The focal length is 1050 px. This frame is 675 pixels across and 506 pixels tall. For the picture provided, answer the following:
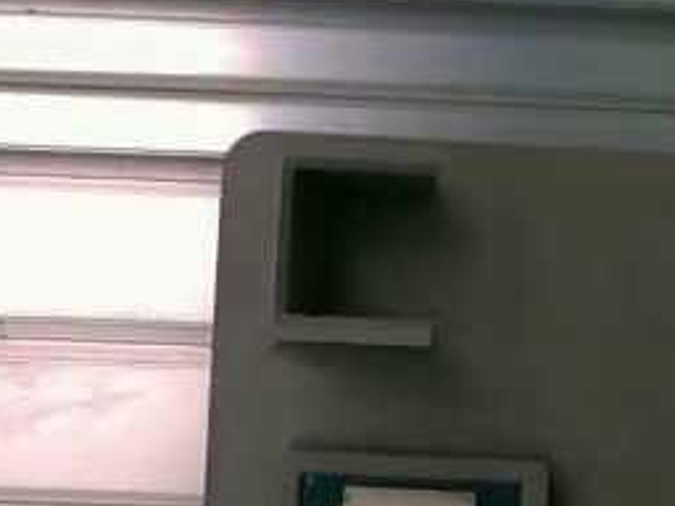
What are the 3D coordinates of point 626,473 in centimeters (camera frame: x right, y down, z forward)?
(6.6, 5.0, 23.2)

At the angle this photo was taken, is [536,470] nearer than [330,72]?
Yes

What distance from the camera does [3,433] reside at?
0.246 m

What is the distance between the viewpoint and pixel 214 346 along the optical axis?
238 millimetres

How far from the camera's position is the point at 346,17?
9.90 inches

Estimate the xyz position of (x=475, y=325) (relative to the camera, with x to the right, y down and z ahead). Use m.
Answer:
(0.032, 0.017, 0.236)

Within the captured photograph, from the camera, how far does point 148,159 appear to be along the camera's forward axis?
0.822 ft

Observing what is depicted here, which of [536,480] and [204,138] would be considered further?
[204,138]

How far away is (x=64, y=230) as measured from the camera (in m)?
0.249

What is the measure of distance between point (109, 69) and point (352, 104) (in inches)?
2.26

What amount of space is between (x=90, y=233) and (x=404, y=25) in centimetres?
8.8

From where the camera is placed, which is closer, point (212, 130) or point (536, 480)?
point (536, 480)

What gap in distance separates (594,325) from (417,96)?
0.068m

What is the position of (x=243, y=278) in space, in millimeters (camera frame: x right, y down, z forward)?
(-21, 6, 240)

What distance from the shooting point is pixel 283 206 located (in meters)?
0.202

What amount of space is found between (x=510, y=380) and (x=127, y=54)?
117 millimetres

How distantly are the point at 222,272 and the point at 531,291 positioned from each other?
70mm

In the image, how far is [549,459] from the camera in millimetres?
233

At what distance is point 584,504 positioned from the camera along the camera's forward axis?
232 mm

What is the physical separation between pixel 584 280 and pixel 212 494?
0.097 m

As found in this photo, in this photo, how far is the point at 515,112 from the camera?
9.76 inches
